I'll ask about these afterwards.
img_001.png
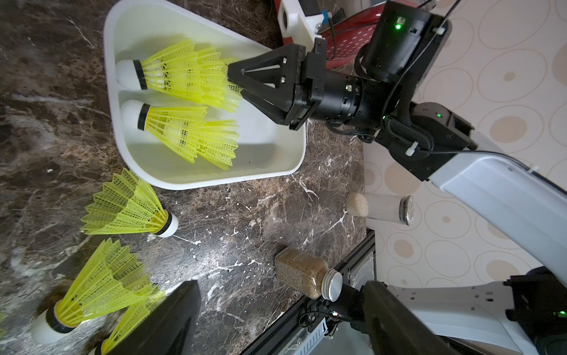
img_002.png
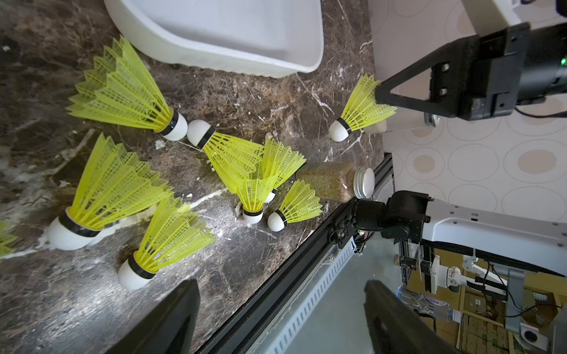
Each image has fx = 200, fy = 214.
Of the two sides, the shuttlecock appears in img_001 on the left.
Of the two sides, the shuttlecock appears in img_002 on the left.
